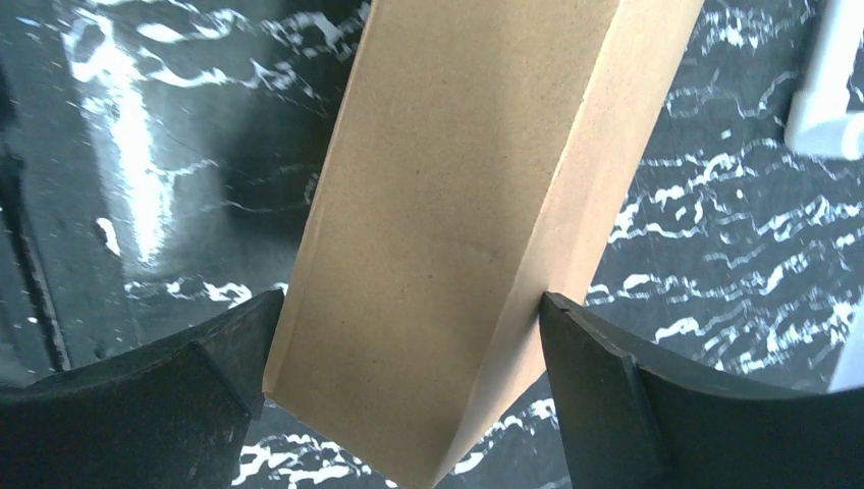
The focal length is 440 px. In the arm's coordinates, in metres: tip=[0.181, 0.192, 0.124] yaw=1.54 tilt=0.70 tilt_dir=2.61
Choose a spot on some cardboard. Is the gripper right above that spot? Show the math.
Cardboard: pixel (505, 94)
Going straight down, the gripper lands at: (409, 301)
Offset right in the image ~ 0.013 m
Offset up in the image ~ 0.063 m
Image right, in the arm's axes = (cos(yaw), sin(yaw)) = (cos(1.54), sin(1.54)) = (0.031, 1.000)
Image up, in the arm's axes = (-sin(yaw), cos(yaw)) = (-1.000, 0.031)
Move = offset right * image right + offset up * image up = 0.013 * (0.031, 1.000) + 0.063 * (-1.000, 0.031) = (-0.063, 0.015) m
Target = tip + move = (0.181, 0.192) + (-0.063, 0.015) = (0.118, 0.207) m
Length of the move = sqrt((-0.063)**2 + 0.015**2) = 0.065 m
Lined up (within 0.02 m)? 0.065 >= 0.02, so no
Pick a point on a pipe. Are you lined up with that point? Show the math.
Pipe: pixel (823, 127)
Going straight down, the gripper lands at: (409, 301)
Offset right in the image ~ 0.365 m
Offset up in the image ~ 0.055 m
Image right, in the arm's axes = (cos(yaw), sin(yaw)) = (cos(1.54), sin(1.54)) = (0.031, 1.000)
Image up, in the arm's axes = (-sin(yaw), cos(yaw)) = (-1.000, 0.031)
Move = offset right * image right + offset up * image up = 0.365 * (0.031, 1.000) + 0.055 * (-1.000, 0.031) = (-0.044, 0.367) m
Target = tip + move = (0.181, 0.192) + (-0.044, 0.367) = (0.137, 0.559) m
Length of the move = sqrt((-0.044)**2 + 0.367**2) = 0.370 m
Lined up (within 0.02 m)? 0.370 >= 0.02, so no
